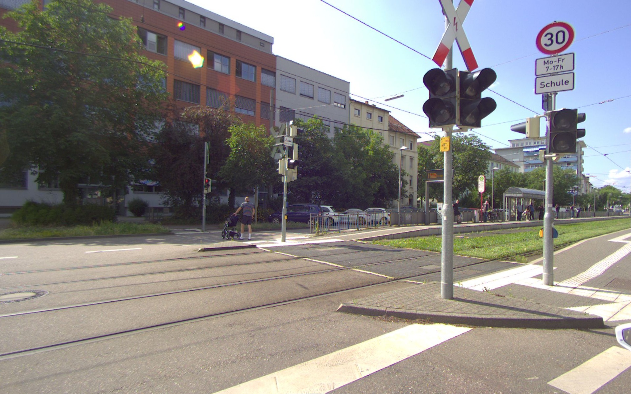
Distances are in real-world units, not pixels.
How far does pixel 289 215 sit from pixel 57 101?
15121 mm

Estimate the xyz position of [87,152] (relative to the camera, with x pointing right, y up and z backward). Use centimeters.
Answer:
(-1348, 263, -1897)

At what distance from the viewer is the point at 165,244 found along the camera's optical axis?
10705 mm

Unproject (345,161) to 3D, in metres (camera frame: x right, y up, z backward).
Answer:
(2.92, 3.86, -34.52)

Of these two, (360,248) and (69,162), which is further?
(69,162)

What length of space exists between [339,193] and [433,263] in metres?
25.7

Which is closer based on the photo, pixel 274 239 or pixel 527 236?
pixel 274 239

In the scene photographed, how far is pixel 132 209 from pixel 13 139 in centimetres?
1610

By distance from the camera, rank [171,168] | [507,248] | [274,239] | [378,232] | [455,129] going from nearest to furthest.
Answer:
[455,129] → [507,248] → [274,239] → [378,232] → [171,168]

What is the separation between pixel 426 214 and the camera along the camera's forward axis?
21.2 metres

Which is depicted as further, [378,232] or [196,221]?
[196,221]

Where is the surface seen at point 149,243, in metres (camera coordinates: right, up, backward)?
(-5.84, -1.47, -11.23)

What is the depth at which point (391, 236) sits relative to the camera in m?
14.2

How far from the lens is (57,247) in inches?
401

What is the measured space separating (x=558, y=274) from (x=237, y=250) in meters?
7.95

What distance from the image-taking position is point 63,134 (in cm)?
1950

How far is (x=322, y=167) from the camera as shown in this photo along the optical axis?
29.5 metres

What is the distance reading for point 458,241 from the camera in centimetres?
1202

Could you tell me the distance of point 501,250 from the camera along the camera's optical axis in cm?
1026

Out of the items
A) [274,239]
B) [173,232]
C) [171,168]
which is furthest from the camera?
[171,168]

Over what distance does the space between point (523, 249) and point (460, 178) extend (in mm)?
41343

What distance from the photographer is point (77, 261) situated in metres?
7.51

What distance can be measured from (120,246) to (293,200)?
1996 cm
